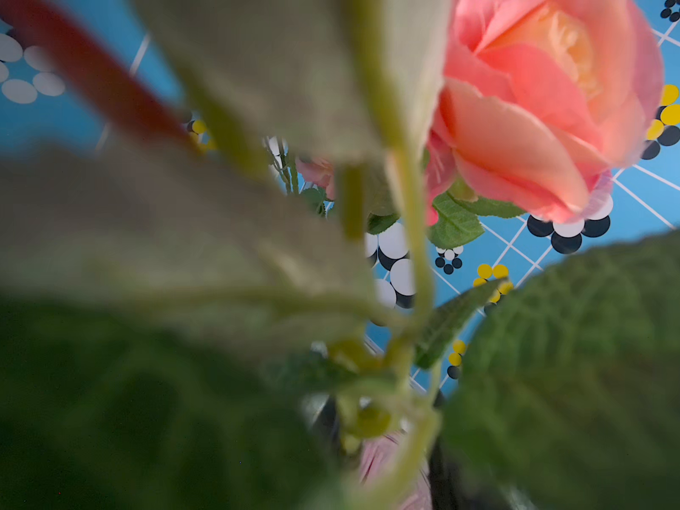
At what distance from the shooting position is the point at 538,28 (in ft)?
0.194

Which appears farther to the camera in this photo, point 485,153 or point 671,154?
point 671,154

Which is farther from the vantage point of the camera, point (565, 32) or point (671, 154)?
point (671, 154)

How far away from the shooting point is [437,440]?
7.7cm

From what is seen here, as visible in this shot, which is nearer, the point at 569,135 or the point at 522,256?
the point at 569,135

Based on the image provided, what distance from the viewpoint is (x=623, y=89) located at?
0.199 feet

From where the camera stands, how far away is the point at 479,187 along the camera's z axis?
0.081 metres

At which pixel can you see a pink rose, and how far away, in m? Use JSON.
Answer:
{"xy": [546, 111], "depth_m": 0.059}

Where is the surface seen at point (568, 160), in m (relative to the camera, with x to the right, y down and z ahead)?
(0.054, -0.021, 0.060)

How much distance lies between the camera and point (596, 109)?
0.063 meters

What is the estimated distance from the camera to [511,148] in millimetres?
66

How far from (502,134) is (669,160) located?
565mm

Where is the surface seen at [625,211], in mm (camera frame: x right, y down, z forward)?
(469, -67, 403)

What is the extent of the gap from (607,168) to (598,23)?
34 millimetres

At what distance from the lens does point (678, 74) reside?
1.127 ft

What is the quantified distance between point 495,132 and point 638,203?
55.1 centimetres

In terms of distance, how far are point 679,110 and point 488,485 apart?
0.617 m

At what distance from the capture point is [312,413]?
0.241 feet
